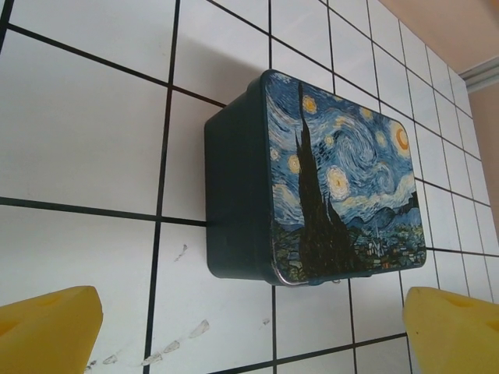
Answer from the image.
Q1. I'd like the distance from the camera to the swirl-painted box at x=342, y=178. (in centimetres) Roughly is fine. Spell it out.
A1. Twenty-one centimetres.

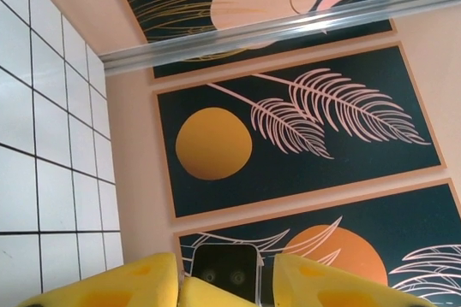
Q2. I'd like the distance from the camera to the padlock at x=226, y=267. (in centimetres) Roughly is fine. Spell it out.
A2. Twenty centimetres.

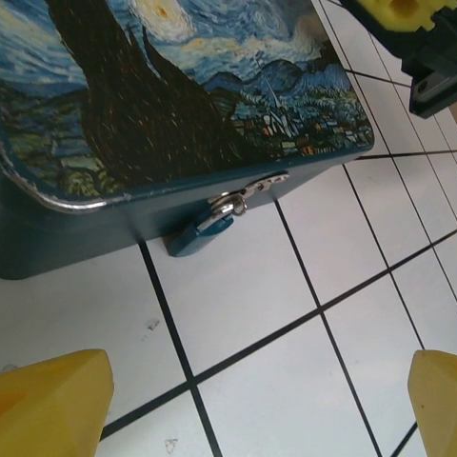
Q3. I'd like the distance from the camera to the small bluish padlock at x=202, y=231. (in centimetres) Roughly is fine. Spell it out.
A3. Sixteen centimetres.

